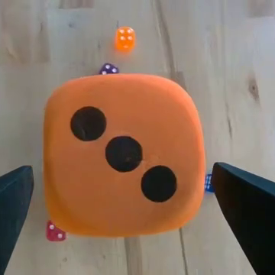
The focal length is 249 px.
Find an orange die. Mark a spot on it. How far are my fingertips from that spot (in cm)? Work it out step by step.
Where the fingertips would meet: at (129, 177), depth ≈ 10.9 cm
Orange die: at (123, 155), depth ≈ 11.6 cm
Ahead = object depth - fingertip depth = 11.6 - 10.9 = 0.7 cm
Right of the fingertips ≈ -0.2 cm
Down from the fingertips ≈ -0.9 cm
Distance = sqrt(ahead^2 + right^2 + down^2) = sqrt(0.7^2 + (-0.2)^2 + (-0.9)^2) = 1.2 cm
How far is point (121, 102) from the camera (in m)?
0.12
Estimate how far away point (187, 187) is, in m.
0.12
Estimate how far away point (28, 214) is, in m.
0.18
